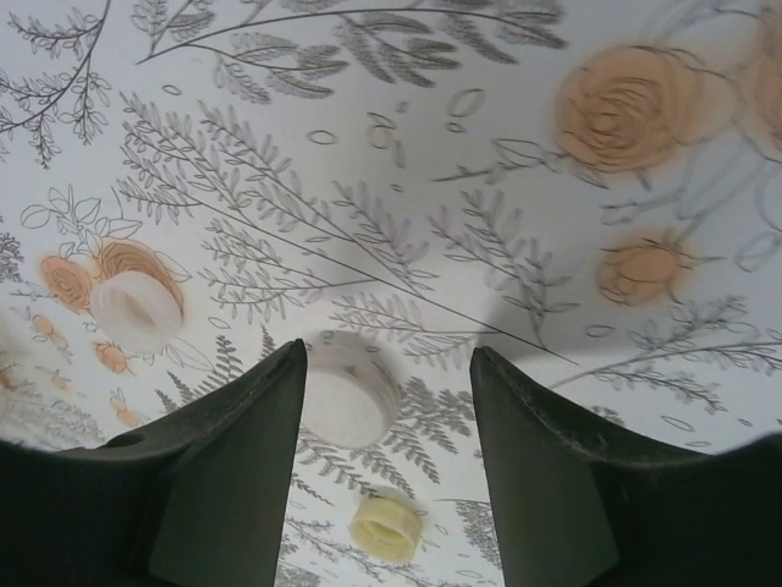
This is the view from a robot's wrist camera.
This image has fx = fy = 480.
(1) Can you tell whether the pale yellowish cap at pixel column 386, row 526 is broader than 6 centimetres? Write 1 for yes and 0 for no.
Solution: 0
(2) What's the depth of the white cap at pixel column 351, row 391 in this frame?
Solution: 17.7 centimetres
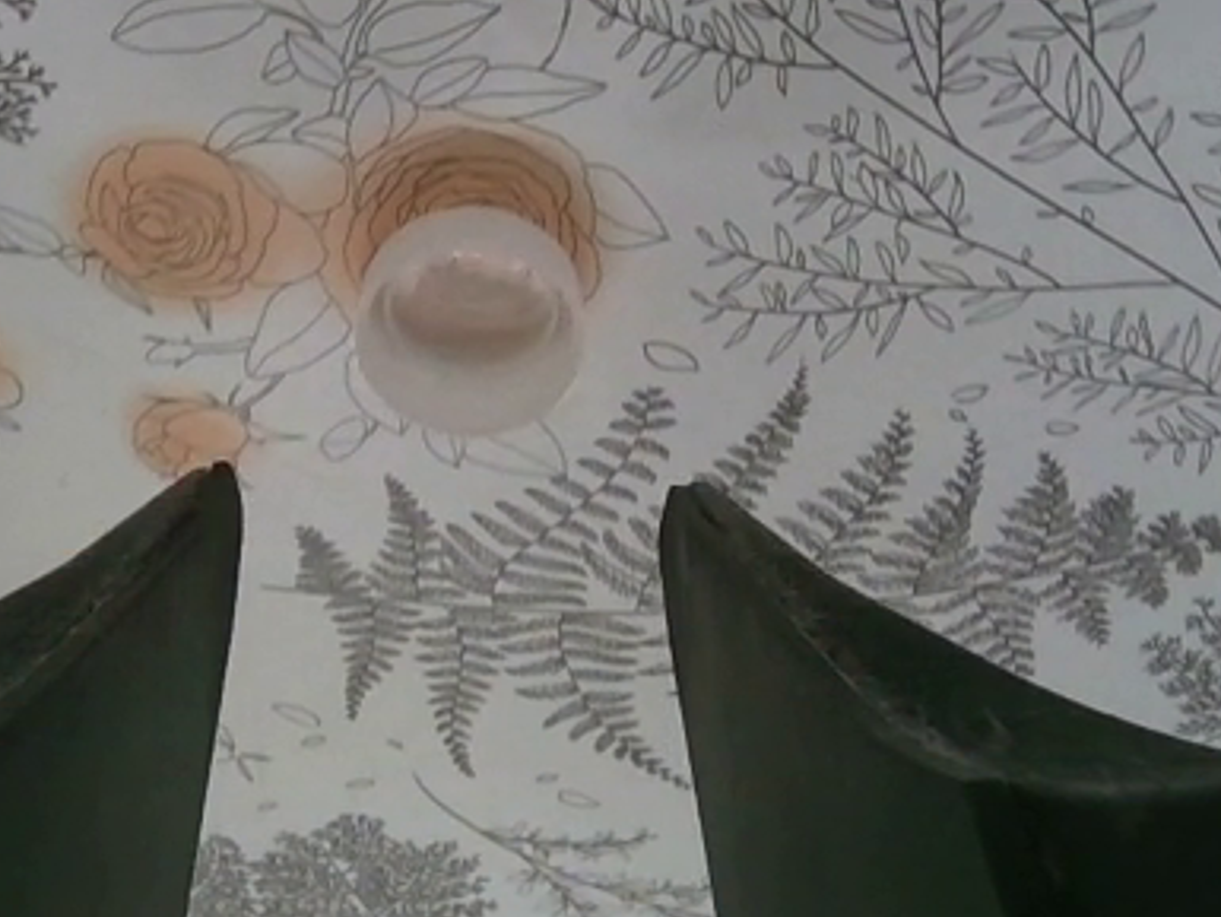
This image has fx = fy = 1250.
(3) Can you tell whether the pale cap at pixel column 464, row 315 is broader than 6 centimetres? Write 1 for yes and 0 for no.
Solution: 0
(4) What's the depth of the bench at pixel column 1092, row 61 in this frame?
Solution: 16.0 centimetres
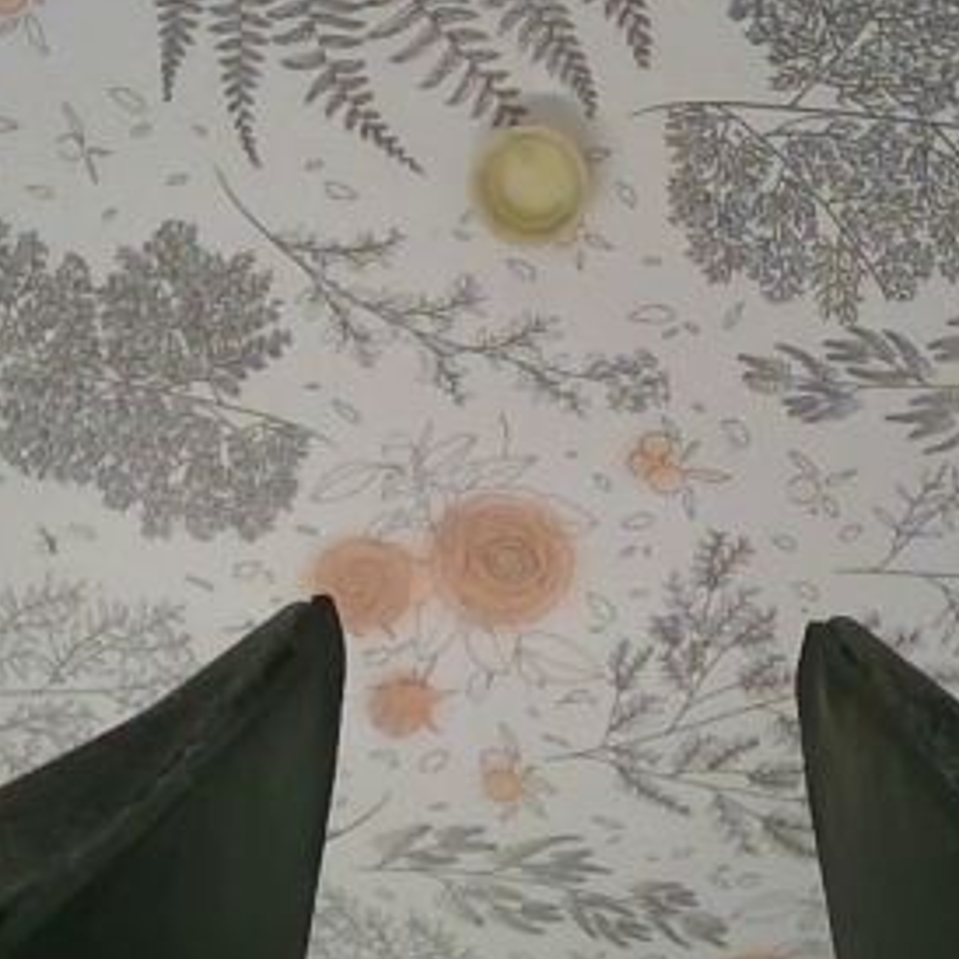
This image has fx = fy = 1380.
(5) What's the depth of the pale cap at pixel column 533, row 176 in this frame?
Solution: 35.2 centimetres
